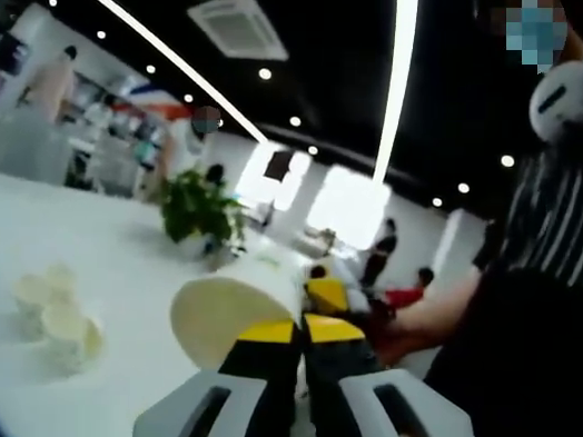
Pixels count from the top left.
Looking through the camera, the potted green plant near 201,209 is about seventy-six centimetres away.
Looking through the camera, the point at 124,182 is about two hundred sixteen centimetres away.
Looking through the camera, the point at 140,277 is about fifty-three centimetres away.
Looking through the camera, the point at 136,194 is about two hundred thirty-three centimetres away.
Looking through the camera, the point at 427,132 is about two hundred eighty-six centimetres away.
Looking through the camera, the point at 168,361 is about thirty-two centimetres away.
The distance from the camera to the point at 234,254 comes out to eighty-six centimetres.
